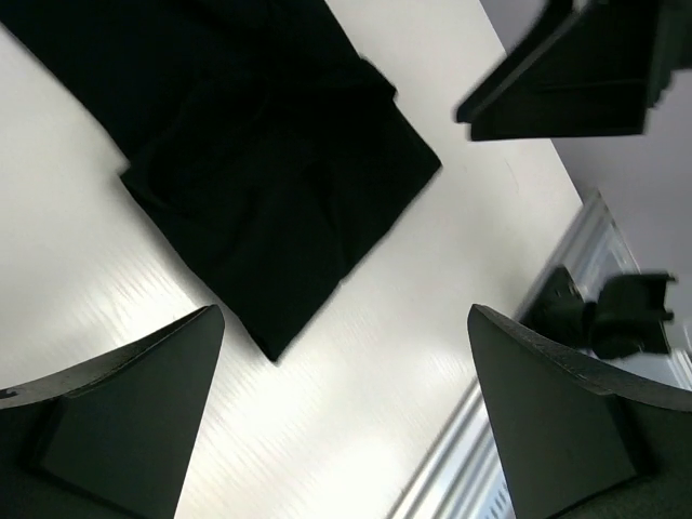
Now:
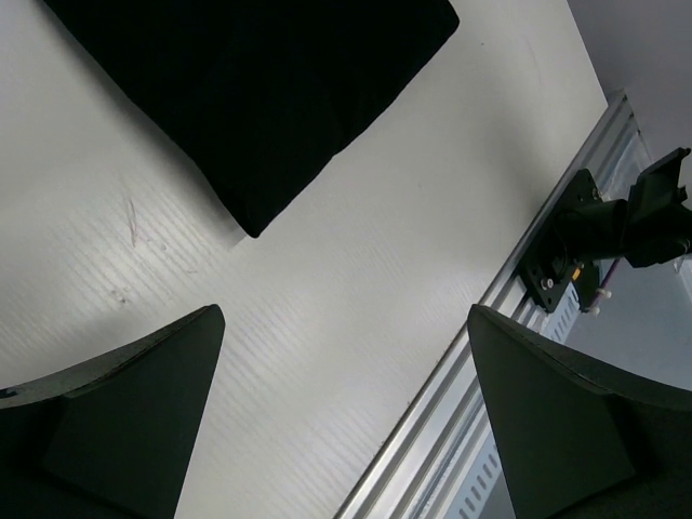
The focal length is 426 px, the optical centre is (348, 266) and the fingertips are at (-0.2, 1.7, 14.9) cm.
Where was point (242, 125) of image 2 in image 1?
[267, 277]
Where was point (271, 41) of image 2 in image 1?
[291, 204]
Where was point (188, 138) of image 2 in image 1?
[228, 294]
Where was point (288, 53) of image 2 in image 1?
[304, 211]
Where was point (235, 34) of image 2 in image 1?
[264, 204]
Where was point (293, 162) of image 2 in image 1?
[305, 298]
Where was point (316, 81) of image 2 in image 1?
[325, 230]
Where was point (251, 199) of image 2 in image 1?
[273, 334]
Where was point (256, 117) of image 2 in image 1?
[278, 267]
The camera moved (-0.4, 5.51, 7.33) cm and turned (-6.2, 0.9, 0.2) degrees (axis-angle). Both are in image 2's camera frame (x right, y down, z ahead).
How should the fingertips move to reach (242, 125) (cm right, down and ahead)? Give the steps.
Same point in image 1: (267, 277)
Lens distortion: small
With the camera's turn undone = (267, 277) rotated by (6.2, -0.9, -0.2) degrees = (260, 231)
Disparity in y = 231 − 125 = 106 px
Pixels from centre = 231 − 266 = -35 px
Depth = (focal length × move down − pixels from centre × move ahead) / disparity = (426 × 5.51 − (-35) × 7.33) / 106 = (2347.26 − (-256.55)) / 106 = 2603.81 / 106 = 24.6 cm
Right of the camera = (x − centre x) × depth / focal length = (242 − 348) × 24.6 / 426 = -6.1 cm
Down from the camera = (y − centre y) × depth / focal length = (125 − 266) × 24.6 / 426 = -8.1 cm
From the fingertips = (right, down, depth) − fingertips = (-6.1, -8.1, 24.6) − (-0.2, 1.7, 14.9) = (-5.9, -9.8, 9.7) cm
Would the fingertips close on that exact spot? no
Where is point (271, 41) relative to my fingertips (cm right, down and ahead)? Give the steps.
Same point in image 1: (291, 204)
Lens distortion: small
With the camera's turn undone = (291, 204) rotated by (6.2, -0.9, -0.2) degrees = (283, 156)
Disparity in y = 156 − 41 = 115 px
Pixels from centre = 156 − 266 = -110 px
Depth = (focal length × move down − pixels from centre × move ahead) / disparity = (426 × 5.51 − (-110) × 7.33) / 115 = (2347.26 − (-806.3)) / 115 = 3153.56 / 115 = 27.4 cm
Right of the camera ≈ -5.0 cm
Down from the camera ≈ -14.6 cm
From the fingertips = (right, down, depth) − fingertips = (-5.0, -14.6, 27.4) − (-0.2, 1.7, 14.9) = (-4.8, -16.3, 12.5) cm
Would the fingertips close on that exact spot? no
